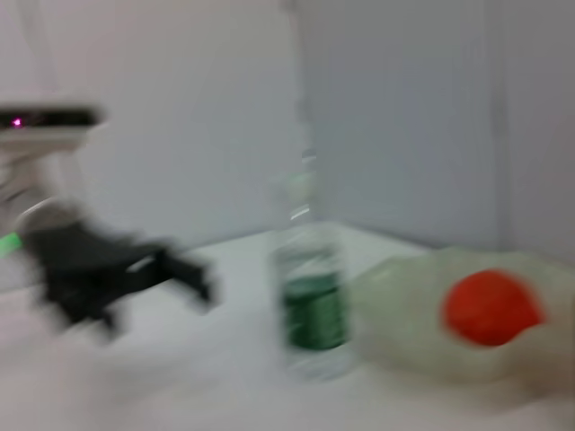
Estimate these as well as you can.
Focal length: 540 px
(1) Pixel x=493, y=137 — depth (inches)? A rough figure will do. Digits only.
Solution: 26
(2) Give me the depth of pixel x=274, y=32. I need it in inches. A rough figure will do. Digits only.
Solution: 37
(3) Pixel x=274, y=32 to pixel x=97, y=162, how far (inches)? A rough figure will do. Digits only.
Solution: 15
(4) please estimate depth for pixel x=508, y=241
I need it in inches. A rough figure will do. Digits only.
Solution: 27
